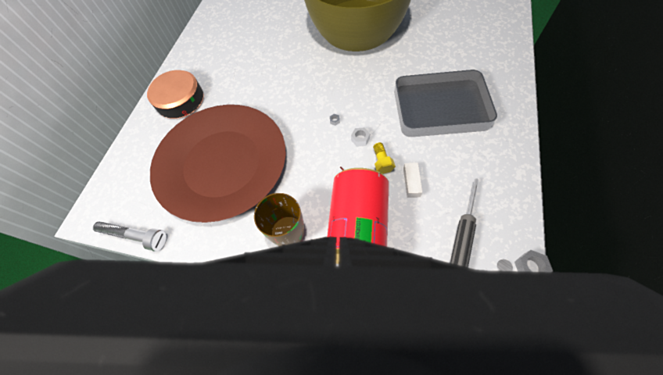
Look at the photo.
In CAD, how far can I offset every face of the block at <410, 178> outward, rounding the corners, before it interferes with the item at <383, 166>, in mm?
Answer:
13 millimetres
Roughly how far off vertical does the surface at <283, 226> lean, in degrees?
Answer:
90 degrees
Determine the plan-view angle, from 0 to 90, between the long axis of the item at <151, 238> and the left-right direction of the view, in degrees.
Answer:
13 degrees
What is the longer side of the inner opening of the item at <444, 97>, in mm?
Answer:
136 millimetres
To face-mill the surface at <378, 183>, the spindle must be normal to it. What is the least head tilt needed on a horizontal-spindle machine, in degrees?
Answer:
54 degrees
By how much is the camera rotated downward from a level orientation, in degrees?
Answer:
63 degrees
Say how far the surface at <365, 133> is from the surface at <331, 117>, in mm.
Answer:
65 millimetres
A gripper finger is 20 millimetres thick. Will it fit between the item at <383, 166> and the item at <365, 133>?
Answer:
no
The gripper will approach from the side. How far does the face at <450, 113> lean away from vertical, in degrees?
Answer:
90 degrees
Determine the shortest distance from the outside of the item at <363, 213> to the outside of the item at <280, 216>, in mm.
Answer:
32 millimetres
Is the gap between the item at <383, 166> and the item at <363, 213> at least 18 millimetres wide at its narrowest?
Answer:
yes
